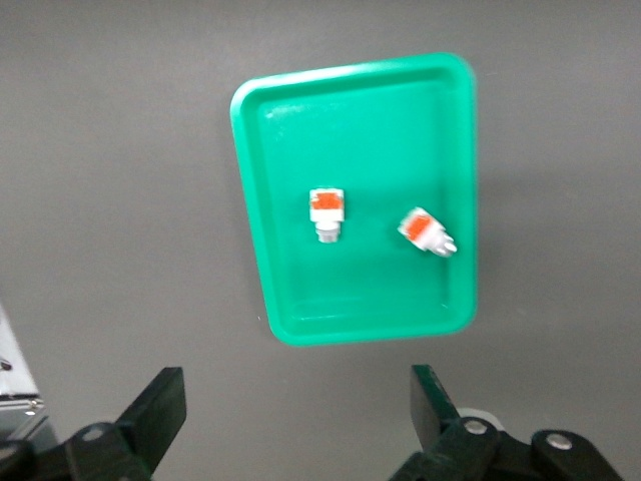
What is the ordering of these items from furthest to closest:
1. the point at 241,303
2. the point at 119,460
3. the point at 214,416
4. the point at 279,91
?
1. the point at 214,416
2. the point at 241,303
3. the point at 279,91
4. the point at 119,460

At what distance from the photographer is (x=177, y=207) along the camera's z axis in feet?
1.610

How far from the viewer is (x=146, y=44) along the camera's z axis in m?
0.432

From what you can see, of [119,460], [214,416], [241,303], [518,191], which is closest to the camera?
[119,460]

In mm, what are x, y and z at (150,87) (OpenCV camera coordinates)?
(-200, -182, 447)

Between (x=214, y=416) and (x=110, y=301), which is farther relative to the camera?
(x=214, y=416)

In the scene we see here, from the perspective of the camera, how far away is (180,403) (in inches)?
5.72

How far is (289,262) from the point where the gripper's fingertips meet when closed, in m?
0.346

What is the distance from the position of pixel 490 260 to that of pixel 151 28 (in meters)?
0.485

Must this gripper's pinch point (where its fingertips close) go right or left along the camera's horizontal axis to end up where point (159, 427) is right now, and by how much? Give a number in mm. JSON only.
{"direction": "left", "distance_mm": 44}

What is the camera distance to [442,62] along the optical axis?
40.2cm

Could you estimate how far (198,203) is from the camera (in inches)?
19.20

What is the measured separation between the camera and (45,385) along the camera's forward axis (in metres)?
0.589

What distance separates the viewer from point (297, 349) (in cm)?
54.8

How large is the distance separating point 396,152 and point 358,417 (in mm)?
390

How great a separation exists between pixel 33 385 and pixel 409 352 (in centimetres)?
57.0

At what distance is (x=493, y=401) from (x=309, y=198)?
0.397m

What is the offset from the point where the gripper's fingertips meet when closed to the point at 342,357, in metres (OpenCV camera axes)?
(0.036, 0.097, 0.385)

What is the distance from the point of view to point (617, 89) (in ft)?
1.397

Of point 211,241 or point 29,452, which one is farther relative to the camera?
point 211,241

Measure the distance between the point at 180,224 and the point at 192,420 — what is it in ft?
1.032

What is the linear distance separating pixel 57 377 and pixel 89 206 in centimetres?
28.4

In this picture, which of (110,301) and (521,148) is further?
(110,301)

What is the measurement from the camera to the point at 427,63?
404 mm

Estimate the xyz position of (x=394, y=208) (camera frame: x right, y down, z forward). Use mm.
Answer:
(87, -44, 479)

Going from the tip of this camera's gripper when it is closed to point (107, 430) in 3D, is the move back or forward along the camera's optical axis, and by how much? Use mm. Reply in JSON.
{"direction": "back", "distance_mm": 57}

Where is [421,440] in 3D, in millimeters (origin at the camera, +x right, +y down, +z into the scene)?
(34, 69, 136)
